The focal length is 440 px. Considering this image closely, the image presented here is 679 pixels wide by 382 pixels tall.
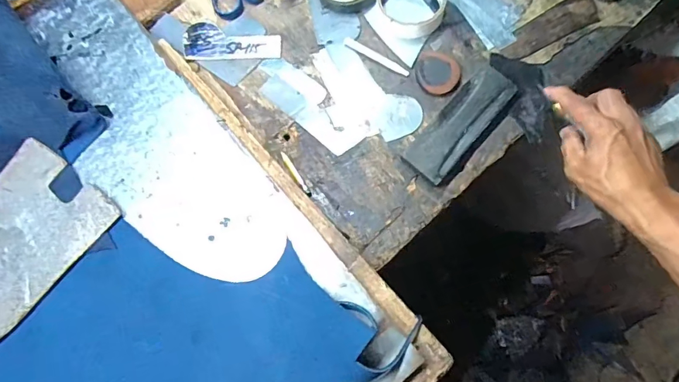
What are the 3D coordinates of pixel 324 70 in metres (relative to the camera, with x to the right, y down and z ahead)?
(-0.018, -0.147, 0.543)

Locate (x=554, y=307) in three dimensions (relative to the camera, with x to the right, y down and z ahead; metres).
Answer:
(0.610, 0.331, 1.260)

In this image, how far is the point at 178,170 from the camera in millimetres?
498

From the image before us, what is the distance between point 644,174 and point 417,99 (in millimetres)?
238

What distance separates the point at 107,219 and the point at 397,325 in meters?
0.326

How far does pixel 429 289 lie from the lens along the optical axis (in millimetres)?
1268

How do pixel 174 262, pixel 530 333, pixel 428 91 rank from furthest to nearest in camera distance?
pixel 530 333 → pixel 428 91 → pixel 174 262

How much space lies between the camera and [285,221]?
46.0cm

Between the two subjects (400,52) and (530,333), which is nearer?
(400,52)

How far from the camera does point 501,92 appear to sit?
0.505 meters

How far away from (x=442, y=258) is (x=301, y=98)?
87.0 centimetres

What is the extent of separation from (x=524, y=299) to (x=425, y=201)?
93.3 centimetres

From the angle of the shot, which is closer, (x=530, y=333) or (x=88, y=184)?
(x=88, y=184)

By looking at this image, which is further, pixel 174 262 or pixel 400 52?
pixel 400 52

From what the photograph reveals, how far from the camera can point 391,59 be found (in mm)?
536

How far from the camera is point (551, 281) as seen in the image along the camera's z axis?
1275 mm

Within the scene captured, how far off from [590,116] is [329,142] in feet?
0.878

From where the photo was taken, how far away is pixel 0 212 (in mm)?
491

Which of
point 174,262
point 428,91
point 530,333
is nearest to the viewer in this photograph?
point 174,262

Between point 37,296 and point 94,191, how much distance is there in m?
0.121

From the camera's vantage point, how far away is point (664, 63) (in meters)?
0.778

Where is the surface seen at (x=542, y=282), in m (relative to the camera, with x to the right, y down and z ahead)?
(0.585, 0.262, 1.275)

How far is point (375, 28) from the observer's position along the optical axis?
552 millimetres
